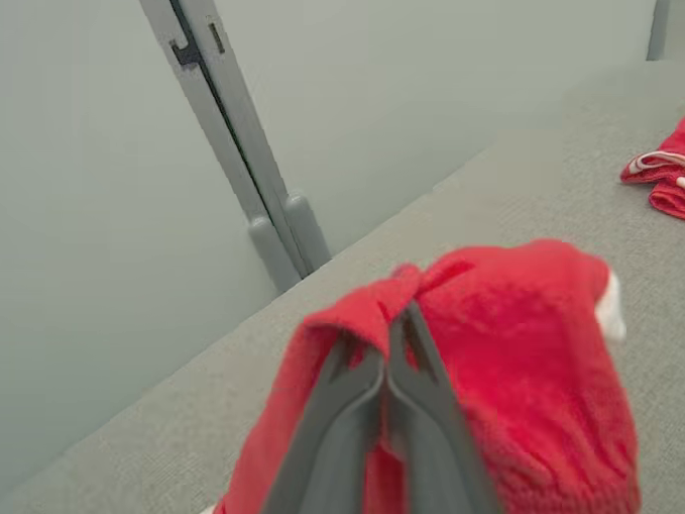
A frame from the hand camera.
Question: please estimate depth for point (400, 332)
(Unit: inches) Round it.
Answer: Roughly 4in.

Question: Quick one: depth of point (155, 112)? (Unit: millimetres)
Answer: Approximately 618mm.

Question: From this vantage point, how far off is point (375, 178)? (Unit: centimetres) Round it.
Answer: About 87cm.

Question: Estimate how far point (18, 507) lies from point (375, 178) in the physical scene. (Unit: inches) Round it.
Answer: ~27in

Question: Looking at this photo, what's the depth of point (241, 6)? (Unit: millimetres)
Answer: Maybe 621mm.

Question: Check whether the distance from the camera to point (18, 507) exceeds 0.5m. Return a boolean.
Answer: False

